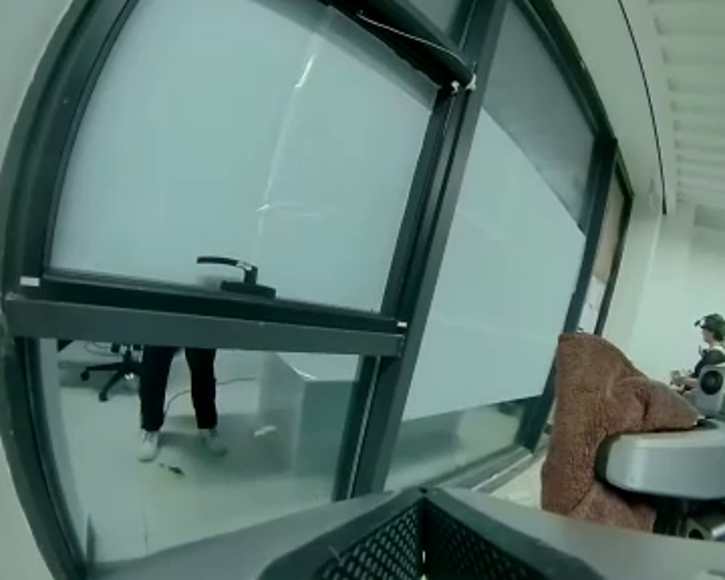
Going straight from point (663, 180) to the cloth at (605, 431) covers 3.4 m.
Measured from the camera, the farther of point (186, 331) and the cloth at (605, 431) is point (186, 331).
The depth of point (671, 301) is 2.1 m.
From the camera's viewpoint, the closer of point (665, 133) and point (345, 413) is point (345, 413).
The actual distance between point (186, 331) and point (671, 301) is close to 3.7 m.
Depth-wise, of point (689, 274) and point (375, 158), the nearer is point (375, 158).
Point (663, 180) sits 1.9 m from the camera.
